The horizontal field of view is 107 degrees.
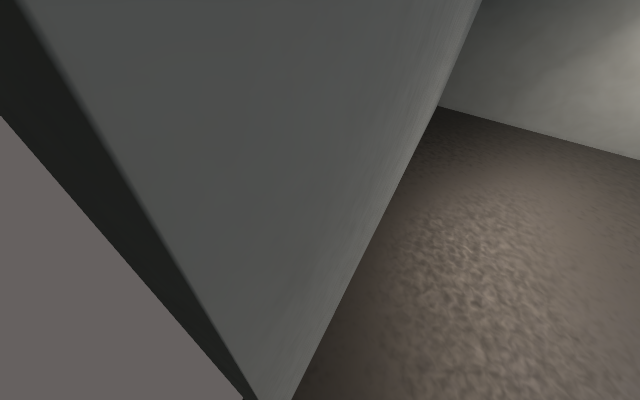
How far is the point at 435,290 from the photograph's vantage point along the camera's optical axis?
1.61 metres

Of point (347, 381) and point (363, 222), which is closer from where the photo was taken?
point (363, 222)

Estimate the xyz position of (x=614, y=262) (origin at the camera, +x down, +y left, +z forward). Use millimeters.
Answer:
(502, -2365, 1929)

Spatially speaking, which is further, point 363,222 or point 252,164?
point 363,222

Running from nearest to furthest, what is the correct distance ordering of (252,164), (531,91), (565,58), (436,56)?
(252,164) < (436,56) < (565,58) < (531,91)

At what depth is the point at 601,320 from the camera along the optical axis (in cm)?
156.5

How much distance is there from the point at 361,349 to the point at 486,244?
136.4 centimetres

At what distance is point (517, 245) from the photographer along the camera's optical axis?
1.97m

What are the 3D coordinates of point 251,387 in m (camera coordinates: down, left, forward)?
(0.277, 0.101, 0.355)

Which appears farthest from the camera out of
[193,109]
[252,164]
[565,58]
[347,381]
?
[565,58]

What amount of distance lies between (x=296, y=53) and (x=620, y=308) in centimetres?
268.3

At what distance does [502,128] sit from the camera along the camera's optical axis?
11.925 ft

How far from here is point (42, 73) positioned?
63 mm

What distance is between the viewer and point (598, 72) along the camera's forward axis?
9.850 feet

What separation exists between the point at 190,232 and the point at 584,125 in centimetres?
505.2

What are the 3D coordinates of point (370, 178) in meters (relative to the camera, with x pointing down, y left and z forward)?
(-0.052, -0.122, 0.582)

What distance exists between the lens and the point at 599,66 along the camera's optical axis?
2971mm

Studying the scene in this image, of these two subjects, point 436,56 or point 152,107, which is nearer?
point 152,107

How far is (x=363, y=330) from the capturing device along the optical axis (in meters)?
1.39

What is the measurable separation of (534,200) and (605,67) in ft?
7.16

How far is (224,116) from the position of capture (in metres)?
0.11

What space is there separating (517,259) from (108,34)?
96.57 inches

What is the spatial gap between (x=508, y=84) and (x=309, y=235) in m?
4.53
